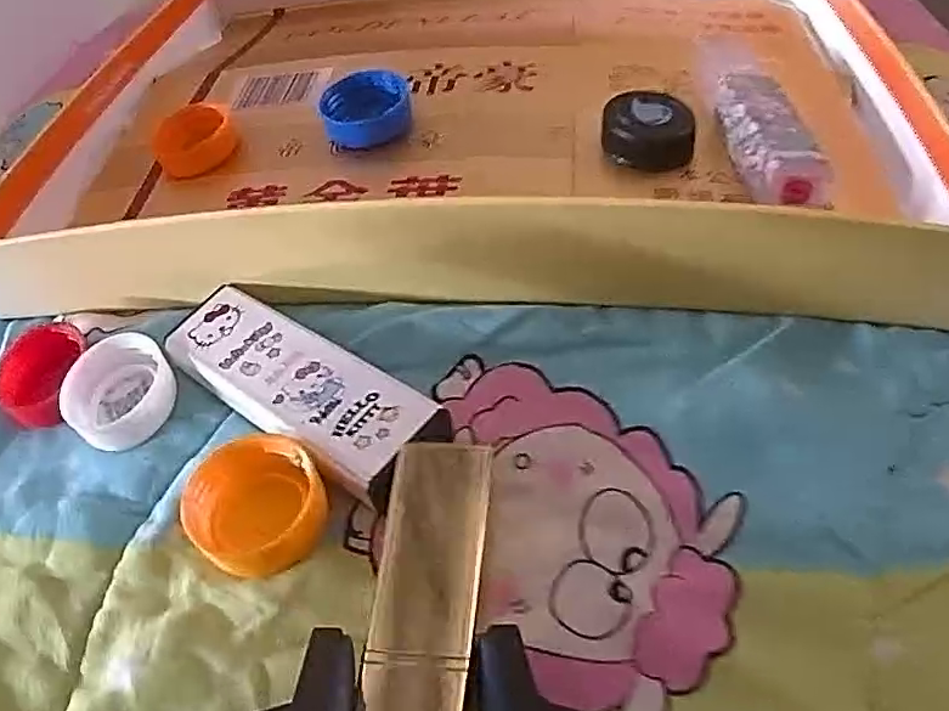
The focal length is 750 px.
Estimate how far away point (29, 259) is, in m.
0.192
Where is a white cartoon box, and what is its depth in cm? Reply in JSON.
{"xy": [312, 393], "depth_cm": 16.3}
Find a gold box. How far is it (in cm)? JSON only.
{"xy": [428, 581], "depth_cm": 13.2}
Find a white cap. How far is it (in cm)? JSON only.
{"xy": [118, 393], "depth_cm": 18.1}
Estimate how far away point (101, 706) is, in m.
0.140
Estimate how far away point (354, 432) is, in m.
0.155
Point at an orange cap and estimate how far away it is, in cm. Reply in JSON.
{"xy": [193, 140], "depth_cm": 24.5}
